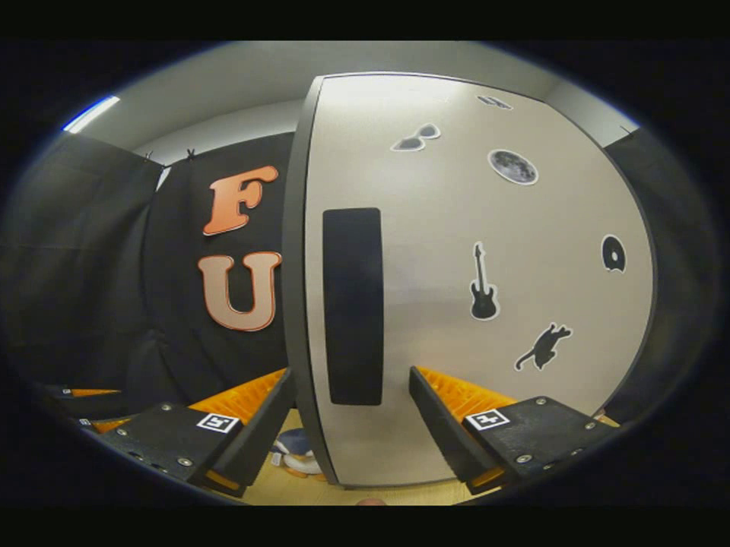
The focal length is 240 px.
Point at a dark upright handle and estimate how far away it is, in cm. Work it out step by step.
Position in the image: (353, 303)
Endpoints: (324, 306), (383, 306)
Apparent size = 383 - 324 = 59 px
Real size ≈ 3.4 cm
Distance from the camera = focal length × real size / apparent size = 240 × 3.4 / 59 = 13.8 cm
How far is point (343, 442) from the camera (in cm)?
13.4
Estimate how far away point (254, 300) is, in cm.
39.2
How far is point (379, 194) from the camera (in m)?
0.14
